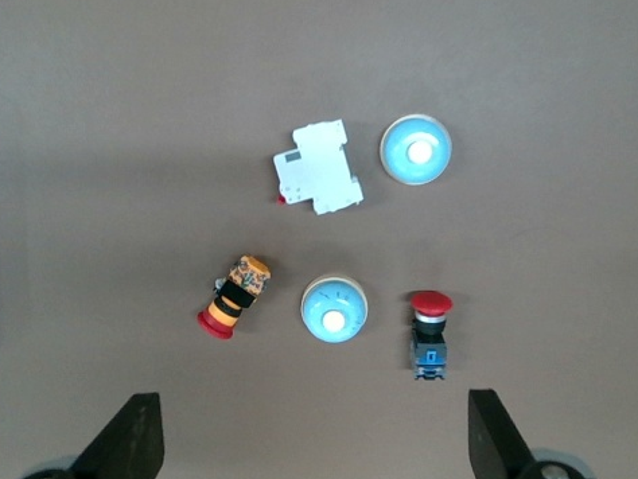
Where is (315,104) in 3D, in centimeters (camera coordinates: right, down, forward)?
(-0.3, -12.4, 47.2)

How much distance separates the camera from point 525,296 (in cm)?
50.5

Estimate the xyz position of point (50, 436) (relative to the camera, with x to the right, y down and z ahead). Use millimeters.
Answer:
(-277, 204, 564)

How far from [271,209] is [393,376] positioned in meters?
0.209

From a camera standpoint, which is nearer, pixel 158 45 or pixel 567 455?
pixel 158 45

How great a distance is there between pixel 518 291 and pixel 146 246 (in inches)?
14.37

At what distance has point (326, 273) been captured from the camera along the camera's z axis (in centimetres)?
51.0

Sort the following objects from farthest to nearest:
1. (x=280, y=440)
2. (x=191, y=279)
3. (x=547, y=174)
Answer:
(x=280, y=440)
(x=191, y=279)
(x=547, y=174)

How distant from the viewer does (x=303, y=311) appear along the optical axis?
19.46 inches

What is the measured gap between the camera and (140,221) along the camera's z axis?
1.660 ft

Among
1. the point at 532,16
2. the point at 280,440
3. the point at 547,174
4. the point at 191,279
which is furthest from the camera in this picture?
the point at 280,440

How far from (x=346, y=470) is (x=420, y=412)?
101 millimetres

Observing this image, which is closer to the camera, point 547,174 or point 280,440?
point 547,174

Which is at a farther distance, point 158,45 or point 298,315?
point 298,315

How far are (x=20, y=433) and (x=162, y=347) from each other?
180 mm

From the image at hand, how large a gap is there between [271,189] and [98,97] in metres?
0.178

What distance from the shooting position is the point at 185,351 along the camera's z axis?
21.08 inches

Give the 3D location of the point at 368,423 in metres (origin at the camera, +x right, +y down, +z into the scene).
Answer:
(0.051, 0.189, 0.545)

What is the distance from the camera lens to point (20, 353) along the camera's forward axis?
0.544 m

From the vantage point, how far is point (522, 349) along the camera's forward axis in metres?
0.518

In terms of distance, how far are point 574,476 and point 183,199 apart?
44.3cm

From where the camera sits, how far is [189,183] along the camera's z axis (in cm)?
49.5

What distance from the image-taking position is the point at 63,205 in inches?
19.91
